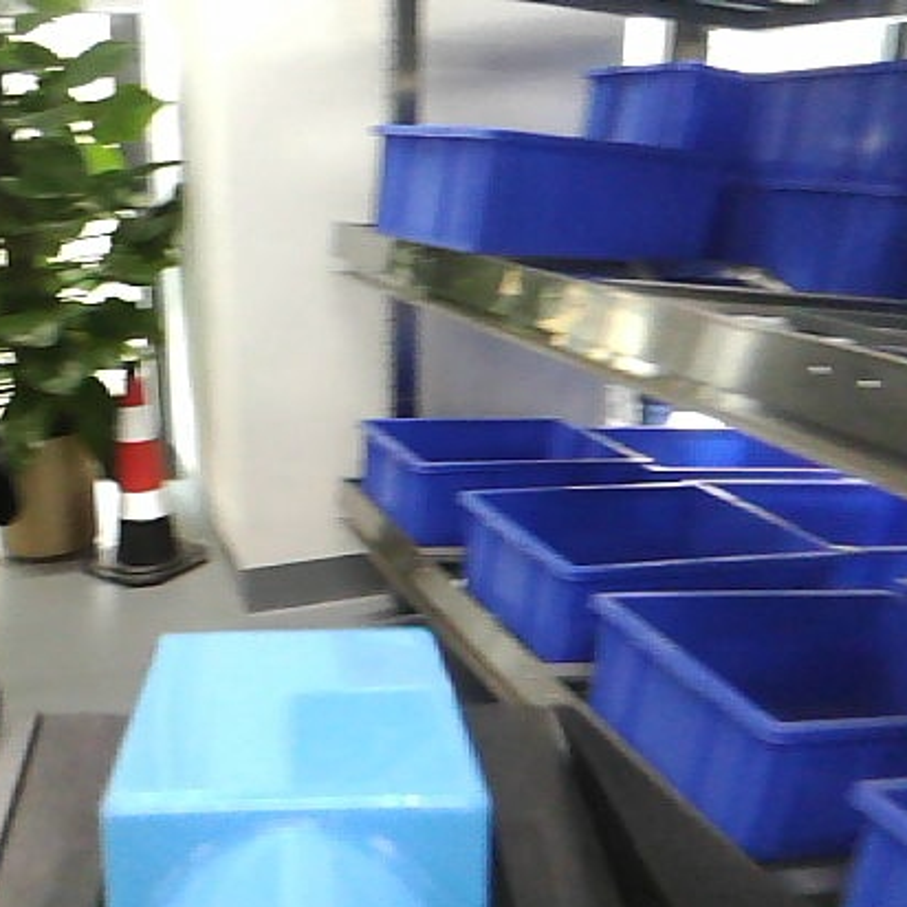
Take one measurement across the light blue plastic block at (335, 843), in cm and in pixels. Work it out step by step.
Physical size ≈ 2.9 cm
Edge pixels: (104, 843), (489, 843)
Apparent size = 489 − 104 = 385 px
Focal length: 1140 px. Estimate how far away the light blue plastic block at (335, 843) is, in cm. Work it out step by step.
Depth = focal length × physical size ÷ apparent size = 1140 × 2.9 ÷ 385 = 8.6 cm
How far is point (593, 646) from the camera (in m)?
1.51
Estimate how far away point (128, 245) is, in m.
2.69
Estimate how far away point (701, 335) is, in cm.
114.7
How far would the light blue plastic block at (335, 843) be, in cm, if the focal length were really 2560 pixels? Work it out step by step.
Depth = focal length × physical size ÷ apparent size = 2560 × 2.9 ÷ 385 = 19.3 cm
